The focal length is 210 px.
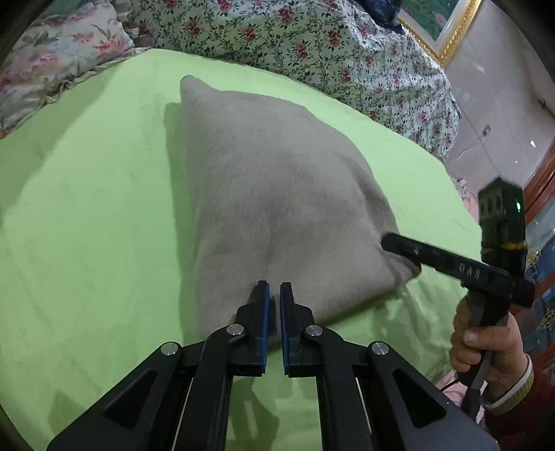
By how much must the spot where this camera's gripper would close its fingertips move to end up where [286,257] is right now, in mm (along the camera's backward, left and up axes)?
(-5, -9, 19)

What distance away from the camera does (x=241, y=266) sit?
0.387 ft

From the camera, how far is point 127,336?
0.336ft

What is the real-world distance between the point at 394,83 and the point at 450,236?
52.9 centimetres

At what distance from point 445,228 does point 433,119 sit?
585 mm

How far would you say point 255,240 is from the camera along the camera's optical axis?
12.6cm

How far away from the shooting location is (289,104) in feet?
0.898

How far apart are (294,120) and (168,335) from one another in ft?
0.825

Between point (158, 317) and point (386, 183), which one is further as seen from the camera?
point (386, 183)

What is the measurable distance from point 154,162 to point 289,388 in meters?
0.236

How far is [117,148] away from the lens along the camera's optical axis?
178 mm

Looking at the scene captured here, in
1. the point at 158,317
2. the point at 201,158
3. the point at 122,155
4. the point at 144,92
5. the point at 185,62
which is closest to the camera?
the point at 158,317

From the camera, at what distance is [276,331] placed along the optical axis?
0.111m

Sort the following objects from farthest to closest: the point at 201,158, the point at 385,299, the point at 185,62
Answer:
the point at 185,62 → the point at 385,299 → the point at 201,158

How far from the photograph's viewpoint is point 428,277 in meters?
0.261

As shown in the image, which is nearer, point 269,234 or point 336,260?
point 269,234

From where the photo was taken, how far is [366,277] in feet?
0.529

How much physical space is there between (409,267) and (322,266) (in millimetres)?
130

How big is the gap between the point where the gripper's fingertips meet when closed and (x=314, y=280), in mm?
29

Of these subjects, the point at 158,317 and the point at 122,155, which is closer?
the point at 158,317

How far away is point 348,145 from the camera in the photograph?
26.9cm

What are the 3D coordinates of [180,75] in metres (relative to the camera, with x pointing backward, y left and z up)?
(-0.302, 0.178, 0.303)

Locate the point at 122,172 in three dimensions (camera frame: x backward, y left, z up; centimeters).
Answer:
(-16.8, 14.8, 5.9)

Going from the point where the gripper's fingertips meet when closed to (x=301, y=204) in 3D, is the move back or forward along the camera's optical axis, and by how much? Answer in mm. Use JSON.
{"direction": "forward", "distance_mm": 22}

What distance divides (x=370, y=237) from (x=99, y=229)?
9.56 inches

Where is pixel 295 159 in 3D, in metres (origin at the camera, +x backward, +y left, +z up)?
(-0.163, -0.018, 0.058)

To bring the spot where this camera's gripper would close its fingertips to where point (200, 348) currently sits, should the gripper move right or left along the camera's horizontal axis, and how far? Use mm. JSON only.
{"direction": "left", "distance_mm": 27}
